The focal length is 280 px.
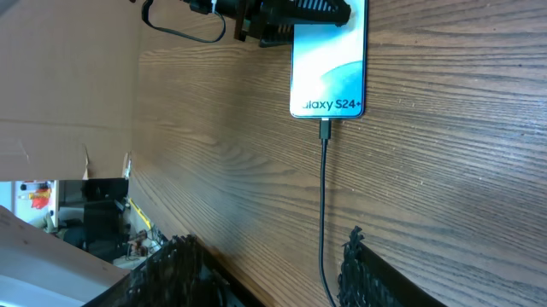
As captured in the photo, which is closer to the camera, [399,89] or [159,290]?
[159,290]

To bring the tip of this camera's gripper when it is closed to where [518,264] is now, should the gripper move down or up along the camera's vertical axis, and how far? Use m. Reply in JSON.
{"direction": "down", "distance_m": 0.046}

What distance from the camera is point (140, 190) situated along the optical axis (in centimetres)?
77.4

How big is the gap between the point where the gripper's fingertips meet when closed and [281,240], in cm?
28.7

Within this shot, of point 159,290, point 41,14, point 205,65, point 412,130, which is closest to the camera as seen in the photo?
point 159,290

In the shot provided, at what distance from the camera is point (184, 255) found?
0.086 metres

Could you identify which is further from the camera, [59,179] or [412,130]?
[59,179]

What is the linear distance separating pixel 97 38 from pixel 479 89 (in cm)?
83.4

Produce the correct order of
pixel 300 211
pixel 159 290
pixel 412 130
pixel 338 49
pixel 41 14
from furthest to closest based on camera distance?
pixel 41 14, pixel 300 211, pixel 338 49, pixel 412 130, pixel 159 290

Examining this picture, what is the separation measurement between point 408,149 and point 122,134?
31.34 inches

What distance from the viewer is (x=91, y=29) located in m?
0.706

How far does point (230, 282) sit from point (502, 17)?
45.2cm

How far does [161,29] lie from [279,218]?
1.808 ft

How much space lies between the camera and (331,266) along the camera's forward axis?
0.312m

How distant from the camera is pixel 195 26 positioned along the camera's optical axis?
54.4 cm

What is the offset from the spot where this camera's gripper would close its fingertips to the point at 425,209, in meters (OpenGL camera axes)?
(0.135, -0.015, -0.147)

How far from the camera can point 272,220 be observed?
38.2cm

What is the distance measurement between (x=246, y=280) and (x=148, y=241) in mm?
3025

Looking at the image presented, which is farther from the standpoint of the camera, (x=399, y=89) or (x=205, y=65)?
(x=205, y=65)

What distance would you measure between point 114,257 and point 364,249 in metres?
3.712

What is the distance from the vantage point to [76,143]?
73.8cm

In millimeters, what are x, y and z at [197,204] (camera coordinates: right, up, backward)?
(-143, -101, -537)

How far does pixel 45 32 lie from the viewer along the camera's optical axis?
0.647 metres

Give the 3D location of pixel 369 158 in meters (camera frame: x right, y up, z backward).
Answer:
(0.099, -0.006, -0.279)

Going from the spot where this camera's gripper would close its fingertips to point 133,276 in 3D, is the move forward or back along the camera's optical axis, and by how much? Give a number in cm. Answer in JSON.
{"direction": "back", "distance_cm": 3.1}

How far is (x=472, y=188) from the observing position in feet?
0.712

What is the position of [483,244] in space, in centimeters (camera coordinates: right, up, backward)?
(16.3, -7.1, -21.1)
